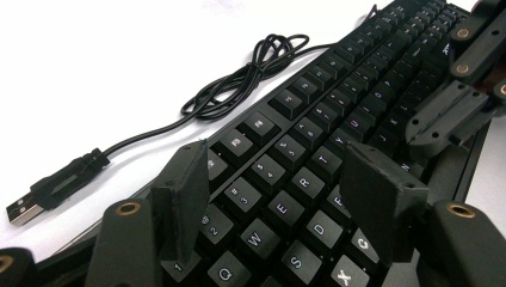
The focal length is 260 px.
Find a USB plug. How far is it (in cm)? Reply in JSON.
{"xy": [56, 187], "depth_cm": 12.0}
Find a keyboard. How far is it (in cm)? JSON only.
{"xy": [282, 238], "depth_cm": 11.2}
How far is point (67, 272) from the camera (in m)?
0.06
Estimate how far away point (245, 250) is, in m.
0.11
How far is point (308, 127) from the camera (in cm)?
14.9
